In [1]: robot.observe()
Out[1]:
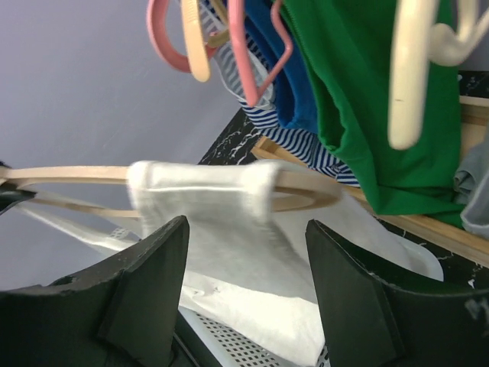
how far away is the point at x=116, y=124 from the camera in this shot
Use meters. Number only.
0.760
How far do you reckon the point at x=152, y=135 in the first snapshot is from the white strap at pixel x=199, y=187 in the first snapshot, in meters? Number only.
0.757
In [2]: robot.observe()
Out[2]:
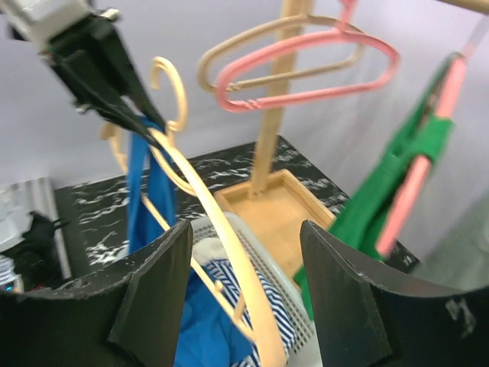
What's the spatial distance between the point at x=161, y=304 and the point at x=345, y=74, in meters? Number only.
0.810
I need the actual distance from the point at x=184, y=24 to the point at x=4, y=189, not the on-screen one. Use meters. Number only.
0.618
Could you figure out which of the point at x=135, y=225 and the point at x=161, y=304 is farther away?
point at x=135, y=225
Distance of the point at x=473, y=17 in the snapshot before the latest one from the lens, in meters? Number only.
0.109
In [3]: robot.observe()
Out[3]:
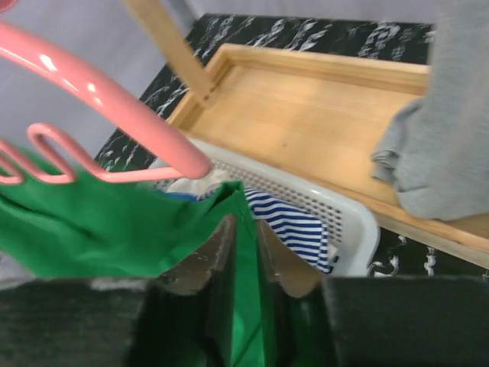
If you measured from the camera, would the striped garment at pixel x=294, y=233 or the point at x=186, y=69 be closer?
striped garment at pixel x=294, y=233
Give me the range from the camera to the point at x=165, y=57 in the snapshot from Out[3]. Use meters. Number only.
0.527
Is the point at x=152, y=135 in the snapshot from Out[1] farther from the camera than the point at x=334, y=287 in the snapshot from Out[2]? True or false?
True
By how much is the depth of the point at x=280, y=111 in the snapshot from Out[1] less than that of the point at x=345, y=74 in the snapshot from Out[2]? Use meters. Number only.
0.437
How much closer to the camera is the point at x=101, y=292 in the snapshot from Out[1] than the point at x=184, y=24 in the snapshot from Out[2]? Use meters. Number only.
0.675
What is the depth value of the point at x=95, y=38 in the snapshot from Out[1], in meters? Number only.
0.673
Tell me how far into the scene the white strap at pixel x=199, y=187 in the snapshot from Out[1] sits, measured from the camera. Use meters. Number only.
0.125
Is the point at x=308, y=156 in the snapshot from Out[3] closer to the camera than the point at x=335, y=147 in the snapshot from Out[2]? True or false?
True
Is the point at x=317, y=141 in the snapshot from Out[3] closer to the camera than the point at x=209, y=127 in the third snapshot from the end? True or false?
True
